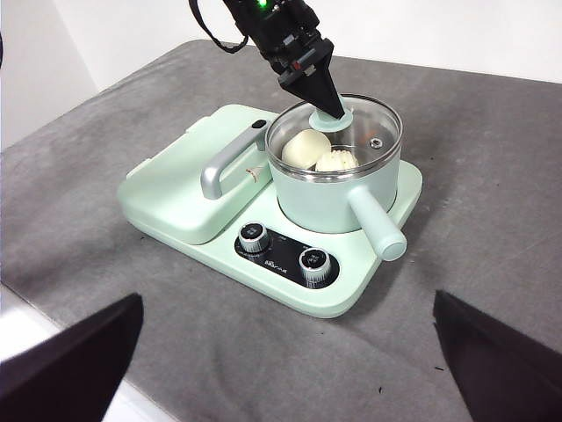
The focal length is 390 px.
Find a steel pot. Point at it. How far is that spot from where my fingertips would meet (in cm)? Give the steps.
Where the fingertips would meet: at (291, 305), depth ≈ 12.3 cm
Steel pot: at (342, 201), depth ≈ 42.3 cm
Forward = object depth - fingertip depth = 42.3 - 12.3 = 30.0 cm
Right of the fingertips ≈ 5.8 cm
Down from the fingertips ≈ -3.8 cm
Total distance = √(forward² + right² + down²) = √(30.0² + 5.8² + (-3.8)²) = 30.8 cm
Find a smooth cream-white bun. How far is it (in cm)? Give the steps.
Pixel: (301, 153)
Edges: (294, 137), (315, 161)
Apparent size = √((315 - 294)² + (161 - 137)²) = 32 px
Actual size ≈ 3.8 cm
Distance = focal length × actual size / apparent size = 390 × 3.8 / 32 = 46.3 cm
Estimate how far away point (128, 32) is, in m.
1.311
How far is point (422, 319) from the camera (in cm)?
43.1
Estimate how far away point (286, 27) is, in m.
0.364
